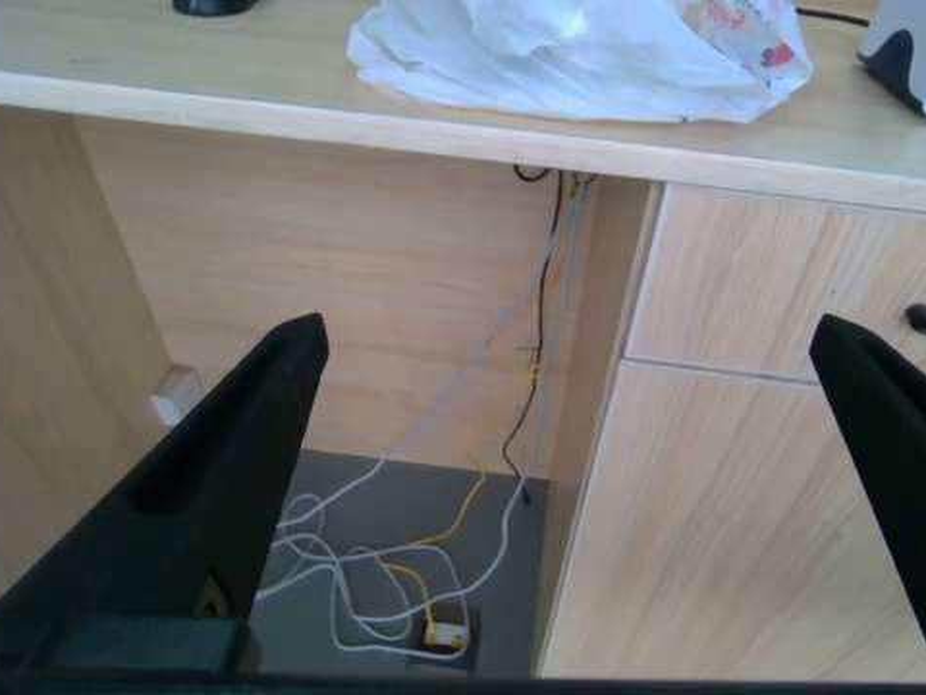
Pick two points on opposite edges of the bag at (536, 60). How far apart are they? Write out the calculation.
Actual span ≈ 26.0 cm
Edges: (352, 60), (809, 60)
Span in the image = 809 - 352 = 457 px
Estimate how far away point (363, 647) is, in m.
1.052
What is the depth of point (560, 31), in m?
0.282
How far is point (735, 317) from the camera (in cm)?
37.7
